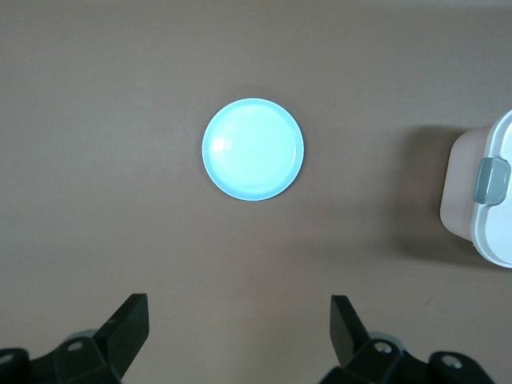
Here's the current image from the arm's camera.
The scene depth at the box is 42.9 cm.
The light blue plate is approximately 18.7 cm in width.
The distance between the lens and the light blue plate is 57.9 cm.
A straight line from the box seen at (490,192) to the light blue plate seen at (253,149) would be 37.5 cm long.
